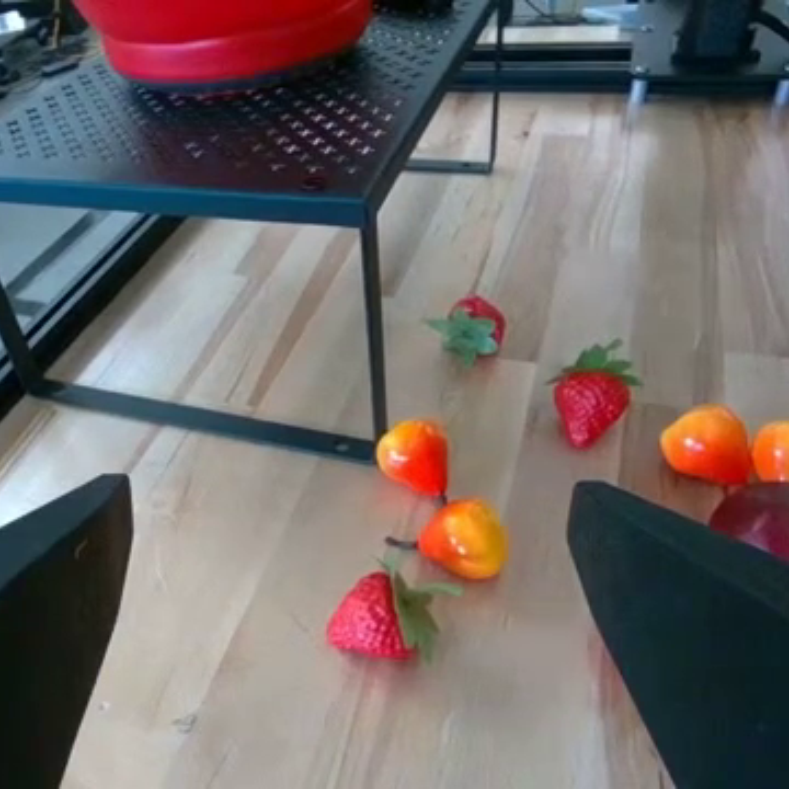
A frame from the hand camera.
If the gripper must move toward the strawberry at 592,382, should it shift right or left in this view? Answer: Right
If someone wants the gripper to back off from the strawberry at 592,382, which way, left or right, should they move it in the camera's view? Answer: Left
